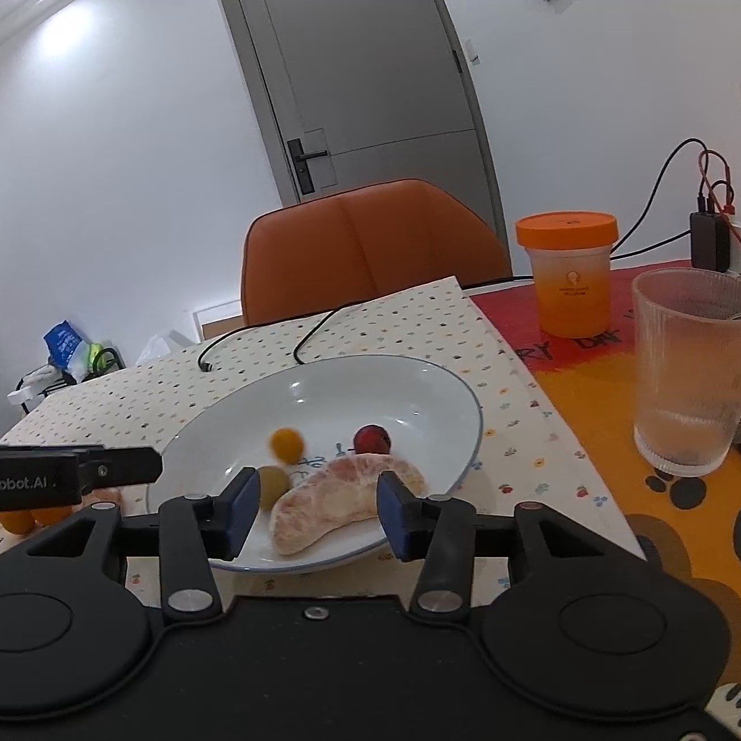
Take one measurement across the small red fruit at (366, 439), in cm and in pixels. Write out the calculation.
Real span ≈ 2.2 cm
Edges: (354, 439), (390, 439)
Apparent span = 390 − 354 = 36 px
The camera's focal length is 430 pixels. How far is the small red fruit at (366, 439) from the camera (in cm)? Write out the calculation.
Distance from the camera = focal length × real span / apparent span = 430 × 2.2 / 36 = 26.3 cm
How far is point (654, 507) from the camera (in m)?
0.165
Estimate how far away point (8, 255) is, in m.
1.778
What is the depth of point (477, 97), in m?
1.366
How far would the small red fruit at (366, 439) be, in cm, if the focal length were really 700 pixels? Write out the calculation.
Distance from the camera = focal length × real span / apparent span = 700 × 2.2 / 36 = 42.8 cm
